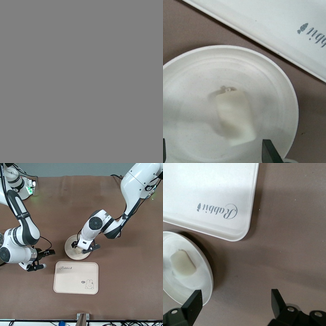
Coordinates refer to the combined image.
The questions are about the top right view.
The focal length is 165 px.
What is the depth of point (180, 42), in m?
0.180
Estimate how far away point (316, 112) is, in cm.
23.9
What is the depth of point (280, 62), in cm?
20.7
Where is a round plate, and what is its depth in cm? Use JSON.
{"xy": [172, 111], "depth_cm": 19.0}
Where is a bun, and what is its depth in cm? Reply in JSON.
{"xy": [233, 118], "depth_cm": 20.4}
